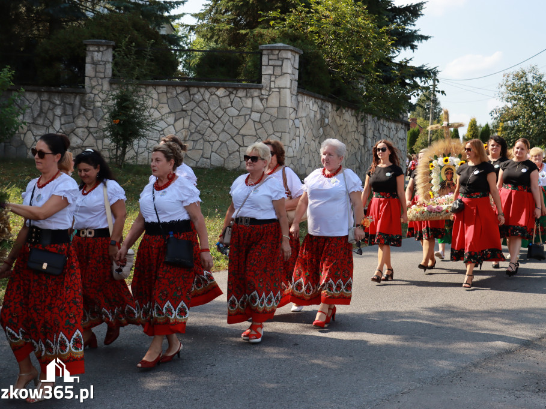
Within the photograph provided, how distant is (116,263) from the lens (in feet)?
16.7

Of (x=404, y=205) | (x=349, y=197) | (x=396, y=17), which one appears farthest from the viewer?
(x=396, y=17)

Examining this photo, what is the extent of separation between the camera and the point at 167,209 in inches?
197

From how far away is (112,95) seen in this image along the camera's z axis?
51.4ft

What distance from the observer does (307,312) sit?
22.8 ft

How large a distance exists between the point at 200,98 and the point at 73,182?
13.0m

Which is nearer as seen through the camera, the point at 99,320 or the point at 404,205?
the point at 99,320

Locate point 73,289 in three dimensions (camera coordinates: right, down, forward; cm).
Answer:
(-140, 60, 429)

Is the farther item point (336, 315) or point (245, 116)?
point (245, 116)

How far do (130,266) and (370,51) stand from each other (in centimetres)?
1555

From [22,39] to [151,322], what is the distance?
1704cm

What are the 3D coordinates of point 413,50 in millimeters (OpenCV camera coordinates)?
(6764, -7415, 29466)

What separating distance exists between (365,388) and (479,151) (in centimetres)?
496

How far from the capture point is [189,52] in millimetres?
18141

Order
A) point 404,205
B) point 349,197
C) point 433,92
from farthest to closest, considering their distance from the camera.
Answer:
point 433,92
point 404,205
point 349,197

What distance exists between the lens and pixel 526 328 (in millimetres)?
6263

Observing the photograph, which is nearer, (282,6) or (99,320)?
(99,320)

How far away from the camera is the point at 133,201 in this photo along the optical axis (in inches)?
528

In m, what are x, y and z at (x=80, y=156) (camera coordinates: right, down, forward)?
(-1.66, -0.42, 5.26)

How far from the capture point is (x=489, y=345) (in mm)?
5657

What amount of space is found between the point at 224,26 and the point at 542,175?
51.4 ft

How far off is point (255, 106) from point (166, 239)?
490 inches

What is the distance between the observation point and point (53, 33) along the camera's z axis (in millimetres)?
19019
